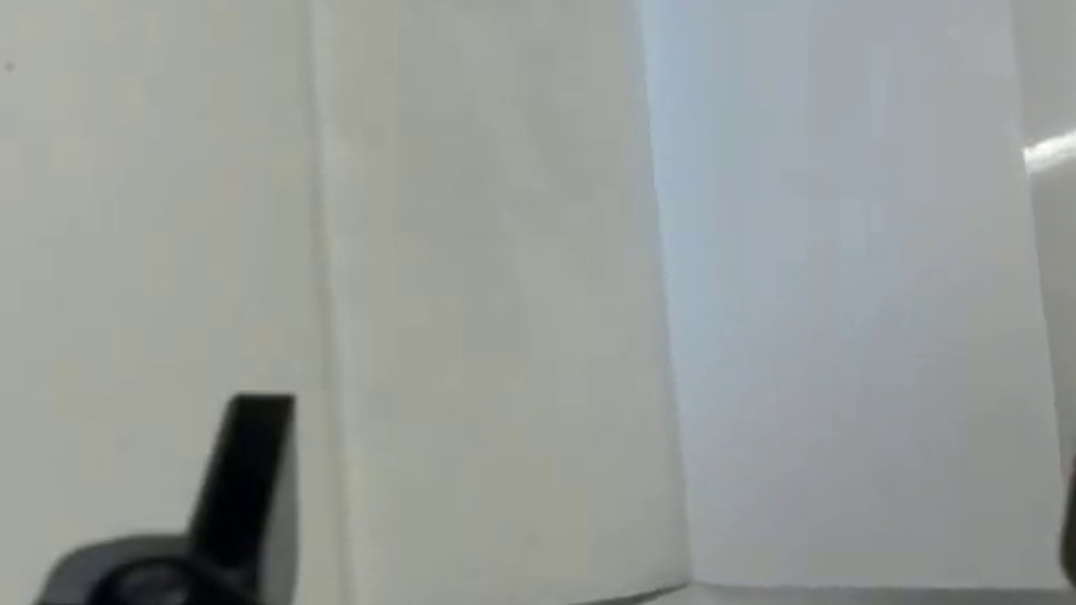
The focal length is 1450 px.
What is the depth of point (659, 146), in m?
0.327
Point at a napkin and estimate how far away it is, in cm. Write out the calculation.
Location: (495, 164)
Edge pixels: (317, 104), (1013, 54)
Span in pixels = √((1013 - 317)² + (104 - 54)²) = 698 px
Physical span ≈ 15.1 cm
Distance = focal length × physical span / span in pixels = 1450 × 15.1 / 698 = 31.4 cm
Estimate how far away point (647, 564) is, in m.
0.317
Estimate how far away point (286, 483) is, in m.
0.144
